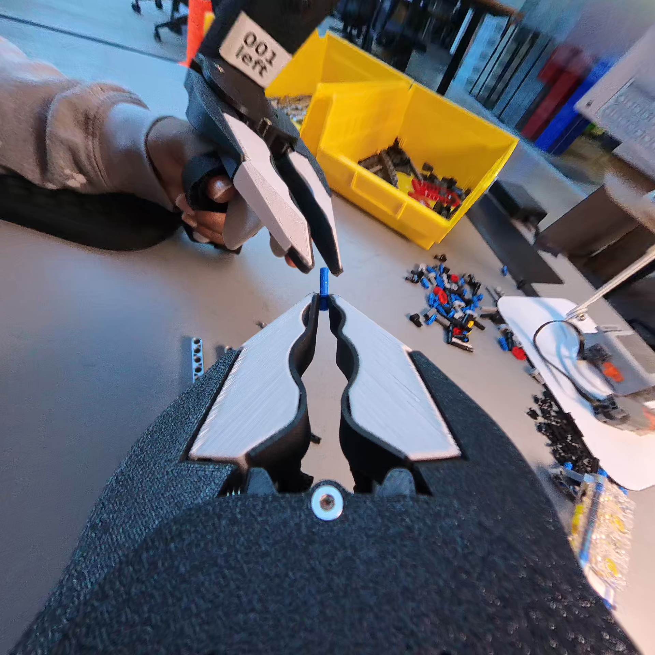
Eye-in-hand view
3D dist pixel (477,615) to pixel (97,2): 418.8 centimeters
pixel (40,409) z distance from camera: 16.7 centimeters
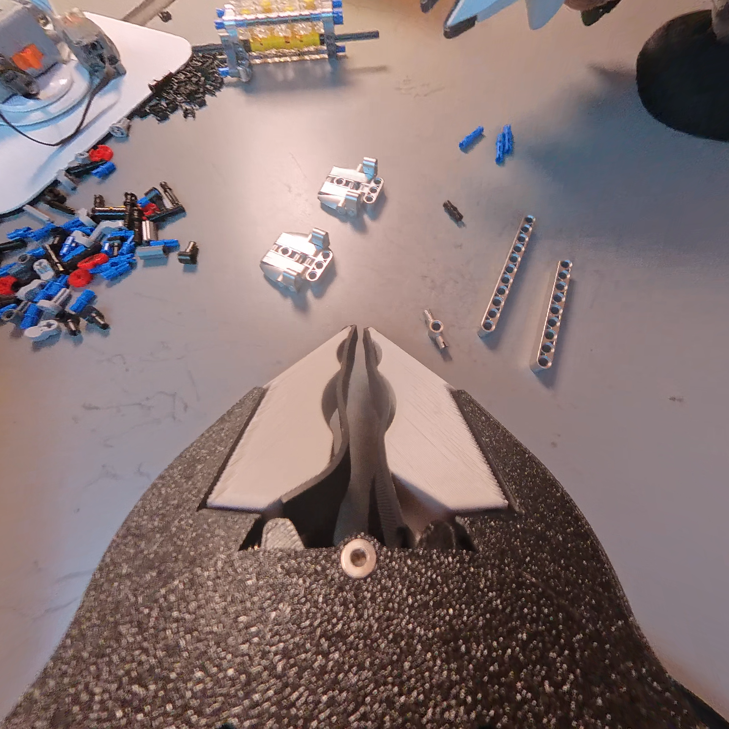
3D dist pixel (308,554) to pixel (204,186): 25.2 centimeters
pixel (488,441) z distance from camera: 8.0 centimeters
